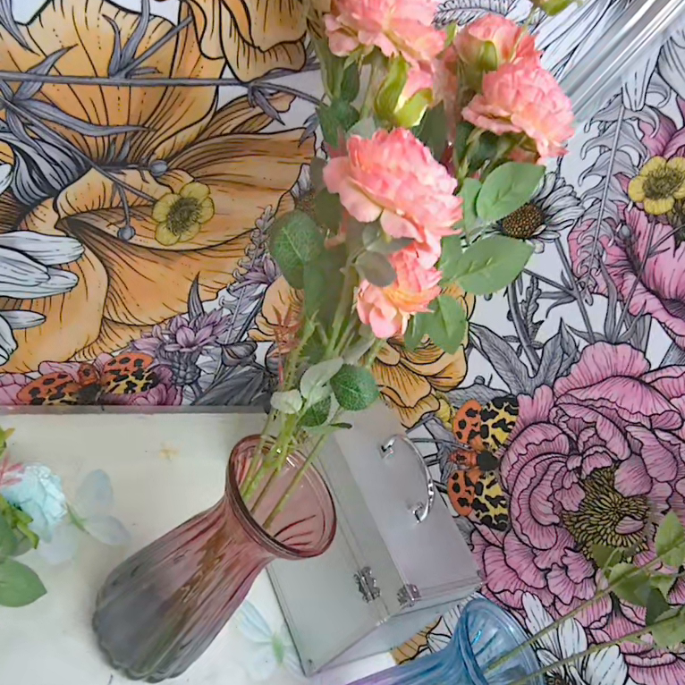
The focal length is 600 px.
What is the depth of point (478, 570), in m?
0.773
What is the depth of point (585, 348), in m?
0.700
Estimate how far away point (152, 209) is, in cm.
51.7
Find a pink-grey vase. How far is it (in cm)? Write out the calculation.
Location: (173, 592)
Endpoints: (113, 667), (310, 467)
Size in pixels = sqrt((310 - 113)^2 + (667 - 467)^2) = 281 px
Physical size ≈ 23.3 cm
Distance = focal length * physical size / size in pixels = 600 * 23.3 / 281 = 49.8 cm
